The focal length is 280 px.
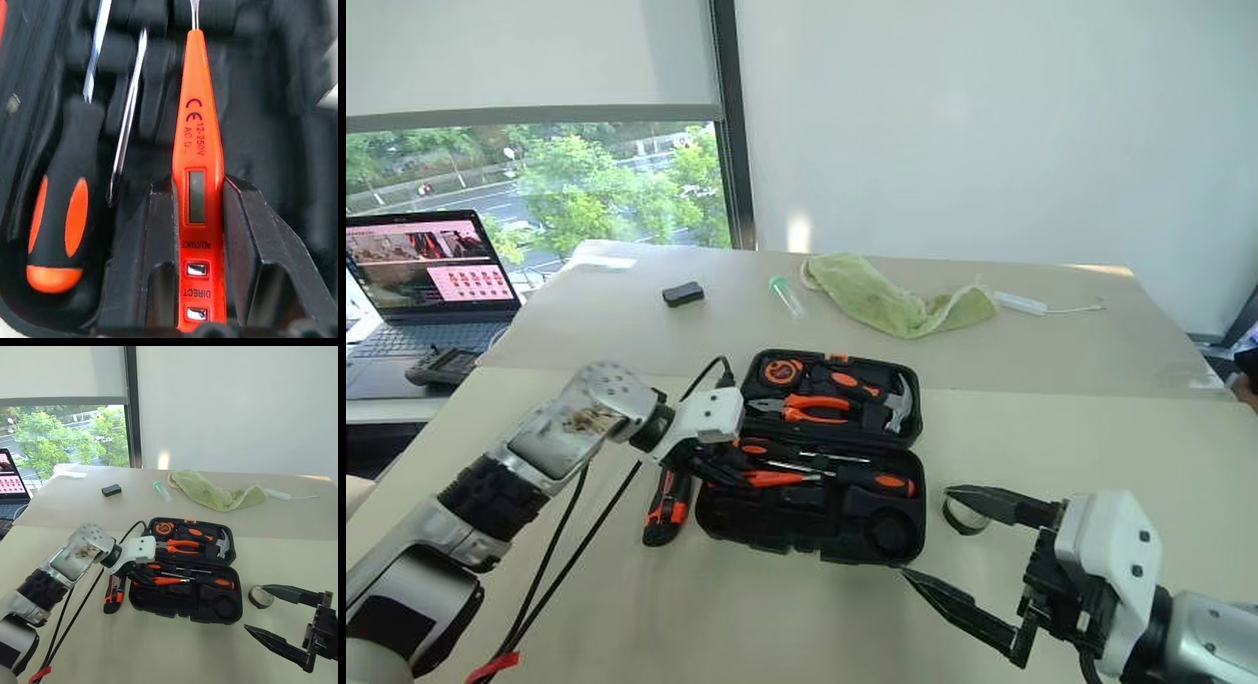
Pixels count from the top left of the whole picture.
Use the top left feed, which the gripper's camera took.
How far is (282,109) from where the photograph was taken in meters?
0.138

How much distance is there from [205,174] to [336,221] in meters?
0.062

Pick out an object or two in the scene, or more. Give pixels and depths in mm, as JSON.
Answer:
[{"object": "slim orange tester screwdriver", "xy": [194, 176], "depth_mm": 93}]

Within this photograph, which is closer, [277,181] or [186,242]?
[186,242]

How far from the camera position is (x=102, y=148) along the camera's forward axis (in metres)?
0.130

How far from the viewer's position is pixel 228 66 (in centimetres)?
14.8

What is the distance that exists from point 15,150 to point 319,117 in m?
0.132

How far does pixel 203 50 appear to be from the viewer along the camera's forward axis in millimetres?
108

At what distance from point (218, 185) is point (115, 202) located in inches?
2.17

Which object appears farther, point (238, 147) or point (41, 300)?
point (238, 147)

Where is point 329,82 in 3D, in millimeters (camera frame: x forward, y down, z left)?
(130, -41, -76)

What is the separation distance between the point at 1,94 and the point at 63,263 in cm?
7.6

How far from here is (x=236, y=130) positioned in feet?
0.453

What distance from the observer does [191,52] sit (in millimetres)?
108

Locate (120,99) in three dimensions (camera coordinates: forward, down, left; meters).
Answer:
(0.134, -0.033, 0.023)

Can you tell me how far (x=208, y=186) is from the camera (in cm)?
9.1

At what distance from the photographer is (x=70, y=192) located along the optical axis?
113 mm

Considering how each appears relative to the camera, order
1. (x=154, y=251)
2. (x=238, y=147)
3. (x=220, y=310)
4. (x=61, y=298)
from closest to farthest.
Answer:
(x=154, y=251) → (x=220, y=310) → (x=61, y=298) → (x=238, y=147)
